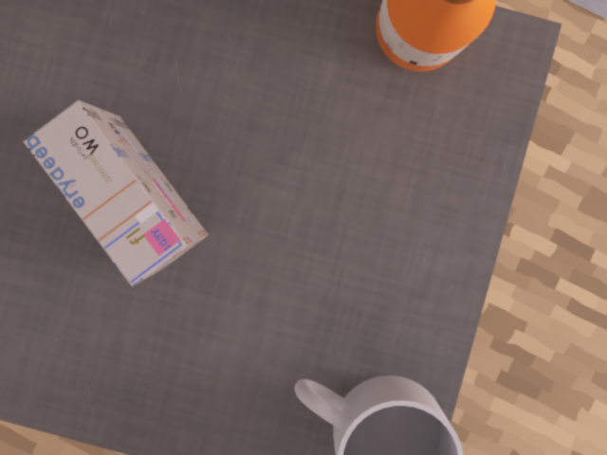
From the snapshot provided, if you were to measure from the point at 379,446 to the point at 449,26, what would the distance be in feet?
1.01

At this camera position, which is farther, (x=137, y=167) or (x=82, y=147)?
(x=137, y=167)

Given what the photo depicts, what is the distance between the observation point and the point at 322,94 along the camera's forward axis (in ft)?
2.89

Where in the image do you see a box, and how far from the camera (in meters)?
(116, 190), 0.717 meters

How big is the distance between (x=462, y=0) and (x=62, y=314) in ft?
1.23

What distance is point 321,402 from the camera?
31.46 inches

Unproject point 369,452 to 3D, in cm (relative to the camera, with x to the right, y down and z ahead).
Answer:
(4.4, 15.1, 88.5)

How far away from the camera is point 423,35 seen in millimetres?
732

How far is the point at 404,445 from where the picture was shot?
2.902ft

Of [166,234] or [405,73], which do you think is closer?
[166,234]

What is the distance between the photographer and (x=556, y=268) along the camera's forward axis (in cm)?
88.5

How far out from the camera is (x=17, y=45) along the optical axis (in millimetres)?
880

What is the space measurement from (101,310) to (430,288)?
0.726 ft

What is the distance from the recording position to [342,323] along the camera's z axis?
0.89 meters

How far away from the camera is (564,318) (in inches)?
34.90

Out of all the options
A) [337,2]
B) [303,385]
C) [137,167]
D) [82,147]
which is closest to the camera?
[82,147]

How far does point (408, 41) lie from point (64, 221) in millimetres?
274

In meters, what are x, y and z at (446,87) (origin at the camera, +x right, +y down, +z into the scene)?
(0.095, -0.093, 0.881)
